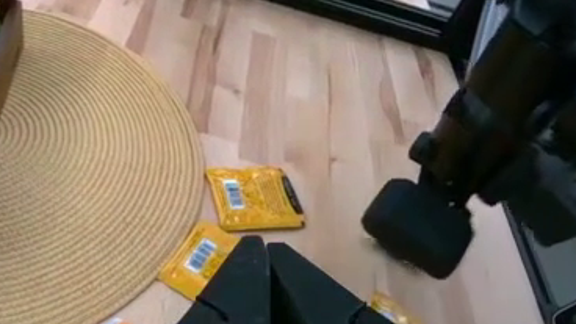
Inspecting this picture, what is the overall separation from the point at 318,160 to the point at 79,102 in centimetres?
22.6

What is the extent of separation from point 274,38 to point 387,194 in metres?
0.330

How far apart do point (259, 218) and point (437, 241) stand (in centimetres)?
14.3

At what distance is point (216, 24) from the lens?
591 mm

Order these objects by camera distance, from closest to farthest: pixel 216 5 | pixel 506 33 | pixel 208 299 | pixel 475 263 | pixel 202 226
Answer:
pixel 208 299 < pixel 506 33 < pixel 202 226 < pixel 475 263 < pixel 216 5

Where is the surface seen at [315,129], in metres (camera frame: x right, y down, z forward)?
(0.026, -0.033, 0.519)

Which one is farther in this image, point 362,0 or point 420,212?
point 362,0

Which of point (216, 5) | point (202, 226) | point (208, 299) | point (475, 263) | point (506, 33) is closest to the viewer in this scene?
point (208, 299)

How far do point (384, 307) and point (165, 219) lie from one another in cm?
17.9

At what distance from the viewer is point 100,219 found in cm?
35.8

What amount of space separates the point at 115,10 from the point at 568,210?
464mm

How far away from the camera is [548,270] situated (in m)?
0.492

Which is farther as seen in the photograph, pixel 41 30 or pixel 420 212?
pixel 41 30

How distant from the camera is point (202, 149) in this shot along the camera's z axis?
0.444 metres

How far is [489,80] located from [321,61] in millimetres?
312

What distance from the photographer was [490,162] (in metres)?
0.338

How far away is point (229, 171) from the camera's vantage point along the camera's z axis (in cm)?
43.5

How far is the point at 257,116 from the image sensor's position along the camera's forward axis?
1.645 ft

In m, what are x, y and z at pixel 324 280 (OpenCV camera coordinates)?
(0.006, 0.020, 0.086)

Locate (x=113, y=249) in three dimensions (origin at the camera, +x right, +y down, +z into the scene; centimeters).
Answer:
(-12.4, 6.2, 34.6)

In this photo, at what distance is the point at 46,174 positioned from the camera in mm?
367

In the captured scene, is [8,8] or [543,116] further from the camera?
[8,8]

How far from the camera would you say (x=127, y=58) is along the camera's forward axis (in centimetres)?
49.2
